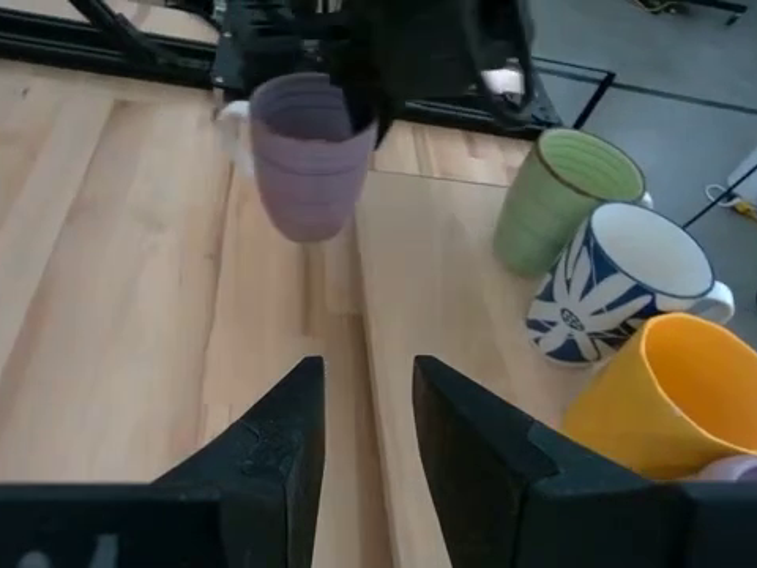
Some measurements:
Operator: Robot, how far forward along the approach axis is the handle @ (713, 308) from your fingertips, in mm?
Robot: 208 mm
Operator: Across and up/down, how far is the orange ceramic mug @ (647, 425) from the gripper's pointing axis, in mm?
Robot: right 171 mm, then down 118 mm
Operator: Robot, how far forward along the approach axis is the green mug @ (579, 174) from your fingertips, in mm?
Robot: 302 mm
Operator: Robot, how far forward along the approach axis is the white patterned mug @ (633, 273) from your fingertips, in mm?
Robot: 204 mm
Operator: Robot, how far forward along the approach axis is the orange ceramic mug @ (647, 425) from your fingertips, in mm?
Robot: 147 mm
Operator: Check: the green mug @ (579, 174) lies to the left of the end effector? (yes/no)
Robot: no
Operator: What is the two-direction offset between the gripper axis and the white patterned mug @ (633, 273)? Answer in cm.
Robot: right 17.9 cm, then down 4.7 cm
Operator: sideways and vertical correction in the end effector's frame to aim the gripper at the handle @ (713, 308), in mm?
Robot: right 240 mm, then down 72 mm
